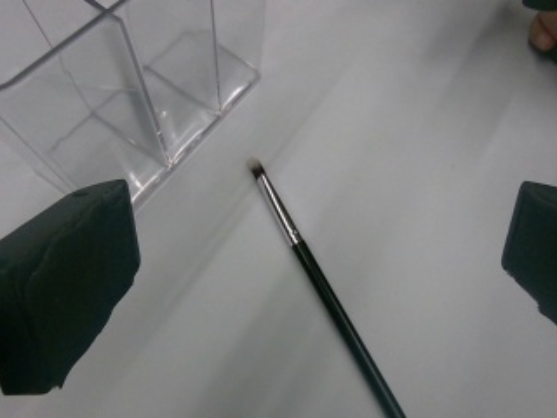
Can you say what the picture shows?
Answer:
A thin brush with a dark handle and a silver metal collar lies on a pale surface near a clear divided container, with dark gripper jaws at the left and right edges.
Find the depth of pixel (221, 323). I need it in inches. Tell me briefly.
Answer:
Roughly 7.0 inches.
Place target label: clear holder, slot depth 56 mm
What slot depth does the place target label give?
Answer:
The label gives a slot depth of 56 mm.
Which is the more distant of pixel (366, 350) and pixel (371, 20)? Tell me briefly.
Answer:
The more distant is pixel (371, 20).
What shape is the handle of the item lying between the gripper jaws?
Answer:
Long, thin and straight
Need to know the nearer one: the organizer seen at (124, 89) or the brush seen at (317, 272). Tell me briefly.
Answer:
The organizer, I think.
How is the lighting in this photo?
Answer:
The lighting is rather dim, with soft shadows on the pale surface.
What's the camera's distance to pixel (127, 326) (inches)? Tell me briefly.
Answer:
That's 6.9 inches.
